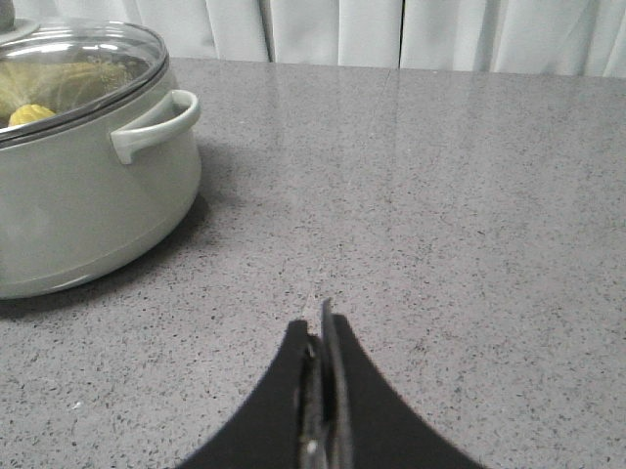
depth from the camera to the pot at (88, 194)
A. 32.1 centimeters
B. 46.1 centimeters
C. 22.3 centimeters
A.
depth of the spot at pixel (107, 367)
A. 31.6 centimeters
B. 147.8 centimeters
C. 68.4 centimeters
A.
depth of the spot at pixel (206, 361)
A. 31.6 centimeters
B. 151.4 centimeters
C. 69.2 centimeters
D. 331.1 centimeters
A.
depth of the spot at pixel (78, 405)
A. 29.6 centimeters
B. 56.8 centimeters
A.
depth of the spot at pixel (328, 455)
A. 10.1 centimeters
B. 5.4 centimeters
A.
